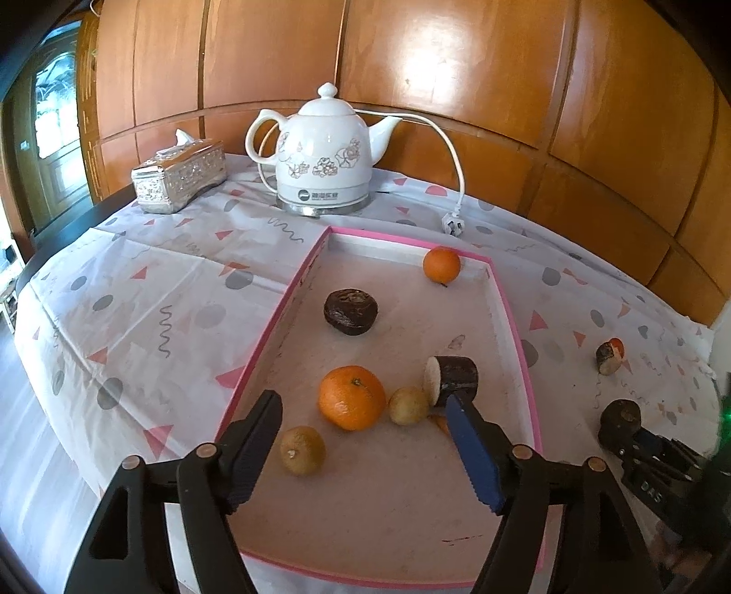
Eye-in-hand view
### Can you measure the small yellowish fruit at pixel x=408, y=405 to the small orange at pixel x=441, y=264? [centimetres] Leave out the unit.
15.9

### Can you measure the silver tissue box at pixel x=181, y=176 to the point at x=209, y=265? [centimetres] Leave out the unit.
25.1

### Which one is less deep in the scene, the dark wrinkled fruit at pixel x=351, y=311 or the big orange at pixel x=352, y=396?
big orange

### Tell me the distance between the camera and the point at x=432, y=110. [centimetres] Leave out the unit.
37.6

